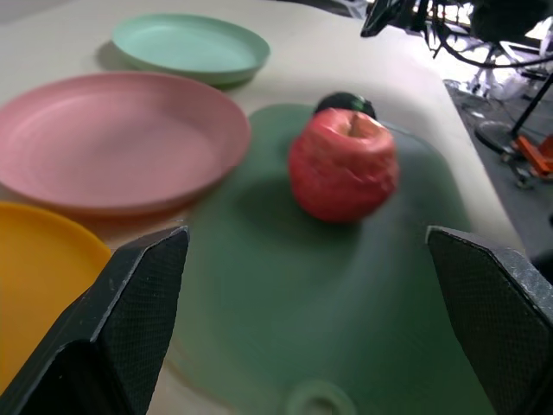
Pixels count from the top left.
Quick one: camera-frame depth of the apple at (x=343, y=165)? 20.4 cm
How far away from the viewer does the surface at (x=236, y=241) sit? 22.5 cm
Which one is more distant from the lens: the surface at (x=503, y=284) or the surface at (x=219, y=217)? the surface at (x=219, y=217)
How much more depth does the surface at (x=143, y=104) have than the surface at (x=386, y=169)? 10.8 cm
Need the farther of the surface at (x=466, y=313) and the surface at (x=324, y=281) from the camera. the surface at (x=324, y=281)
